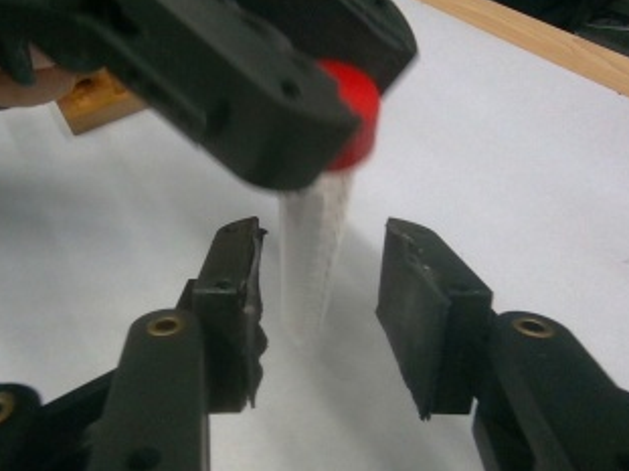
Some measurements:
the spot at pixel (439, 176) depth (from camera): 0.293 m.
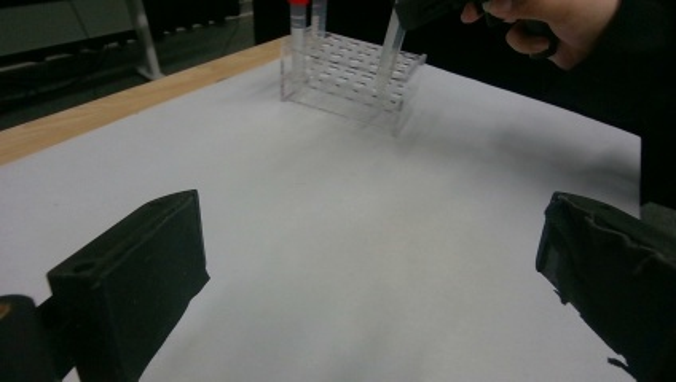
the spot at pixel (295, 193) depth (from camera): 0.319 m.
